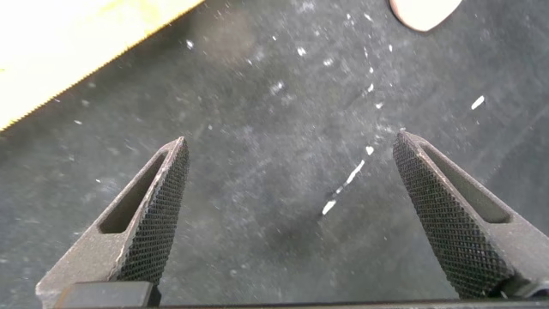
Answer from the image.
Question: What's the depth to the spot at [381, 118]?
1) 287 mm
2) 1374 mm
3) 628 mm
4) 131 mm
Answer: 1) 287 mm

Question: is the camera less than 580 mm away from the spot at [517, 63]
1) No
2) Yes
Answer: 2) Yes

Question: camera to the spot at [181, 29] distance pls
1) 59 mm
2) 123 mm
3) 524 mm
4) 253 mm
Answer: 4) 253 mm

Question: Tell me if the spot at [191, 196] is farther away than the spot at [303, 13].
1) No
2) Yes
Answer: 1) No

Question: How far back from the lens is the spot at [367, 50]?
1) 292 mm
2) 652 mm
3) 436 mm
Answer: 1) 292 mm

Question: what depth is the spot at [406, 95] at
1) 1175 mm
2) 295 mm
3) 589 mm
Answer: 2) 295 mm

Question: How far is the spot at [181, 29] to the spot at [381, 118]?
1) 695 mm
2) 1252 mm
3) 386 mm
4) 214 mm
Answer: 4) 214 mm

